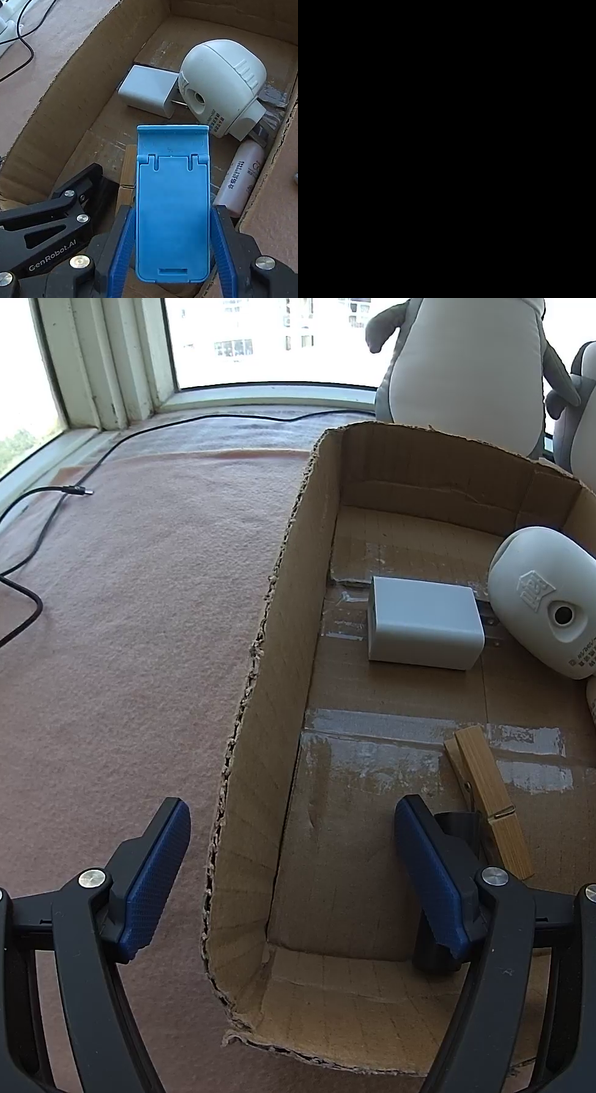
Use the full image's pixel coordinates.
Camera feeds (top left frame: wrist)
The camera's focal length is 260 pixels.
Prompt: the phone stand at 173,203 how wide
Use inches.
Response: I'd put it at 1.4 inches.

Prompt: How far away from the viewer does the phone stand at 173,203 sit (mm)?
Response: Estimated at 122 millimeters.

